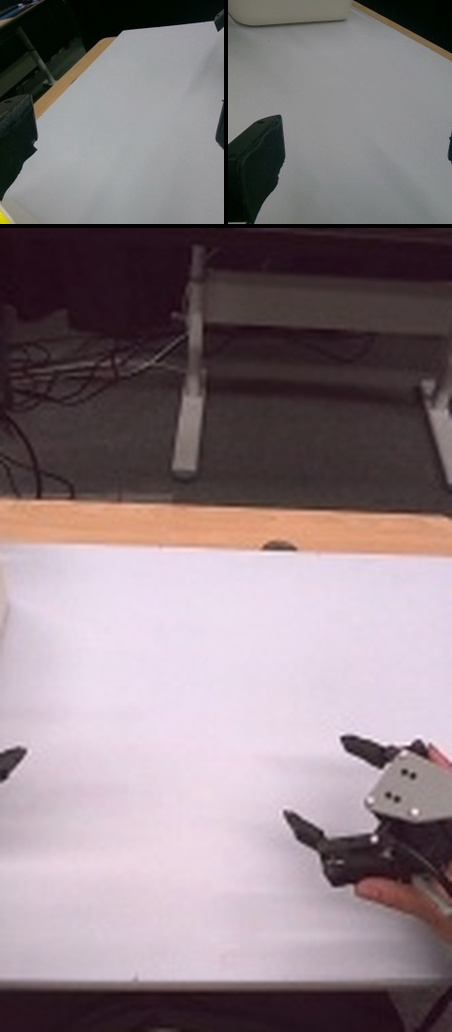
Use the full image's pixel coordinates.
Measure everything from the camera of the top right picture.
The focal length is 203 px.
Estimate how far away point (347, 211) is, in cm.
15.4
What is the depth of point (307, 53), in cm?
31.8
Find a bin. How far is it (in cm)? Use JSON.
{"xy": [287, 10], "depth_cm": 35.8}
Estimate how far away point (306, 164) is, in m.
0.177
